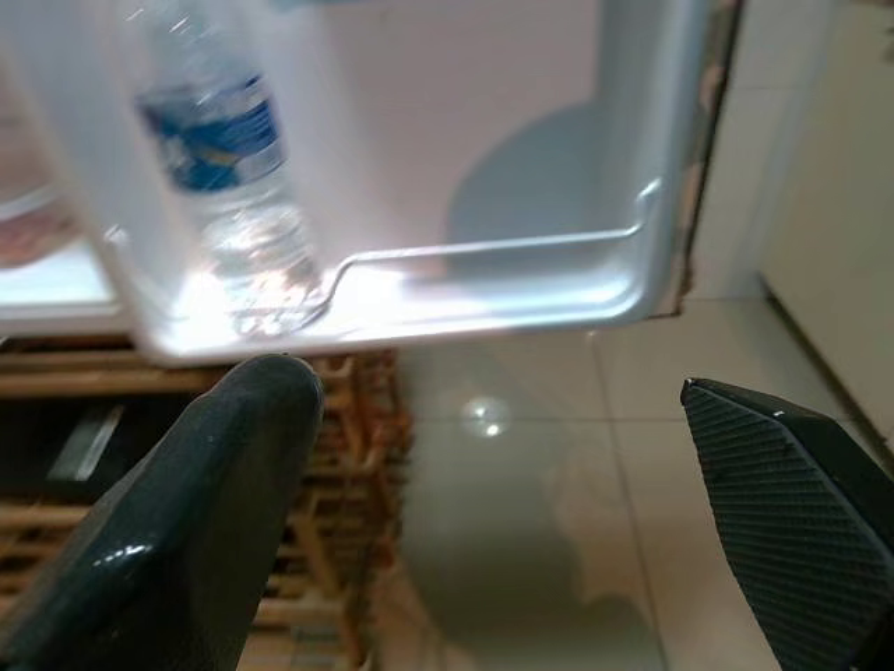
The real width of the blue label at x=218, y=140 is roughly five centimetres.
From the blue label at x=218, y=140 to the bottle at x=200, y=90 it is two centimetres.
